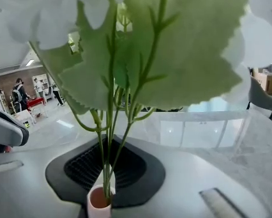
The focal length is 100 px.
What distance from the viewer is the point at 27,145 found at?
282 millimetres

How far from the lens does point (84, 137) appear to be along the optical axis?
374 millimetres

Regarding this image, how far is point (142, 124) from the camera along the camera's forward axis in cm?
44.2

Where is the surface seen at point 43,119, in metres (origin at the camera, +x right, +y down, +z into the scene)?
(-3.174, 0.538, 2.491)

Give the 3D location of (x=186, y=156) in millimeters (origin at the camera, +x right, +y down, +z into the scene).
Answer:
(145, 135, 271)

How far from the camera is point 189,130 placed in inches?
14.56

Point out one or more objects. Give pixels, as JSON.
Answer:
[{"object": "flowers", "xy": [124, 23]}, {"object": "vase", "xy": [97, 208]}]

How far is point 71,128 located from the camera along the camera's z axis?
0.43m

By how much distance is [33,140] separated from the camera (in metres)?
0.32

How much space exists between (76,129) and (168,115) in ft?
1.50

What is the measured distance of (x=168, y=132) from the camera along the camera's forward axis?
0.38 m

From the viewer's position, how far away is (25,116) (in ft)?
3.67
